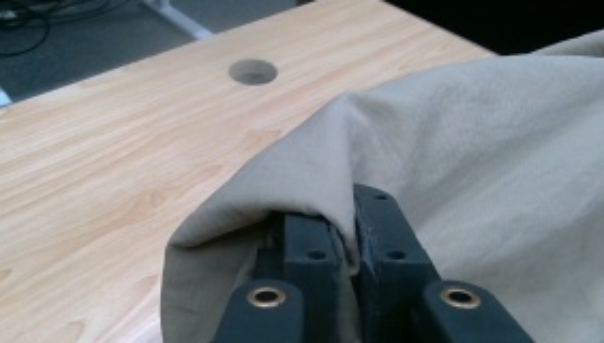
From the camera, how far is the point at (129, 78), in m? 0.45 m
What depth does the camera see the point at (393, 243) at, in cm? 8 cm
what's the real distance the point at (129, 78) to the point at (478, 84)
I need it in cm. 38 cm
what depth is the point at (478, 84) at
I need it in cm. 14 cm
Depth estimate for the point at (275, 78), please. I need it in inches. 19 in
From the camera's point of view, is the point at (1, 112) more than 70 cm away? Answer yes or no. no
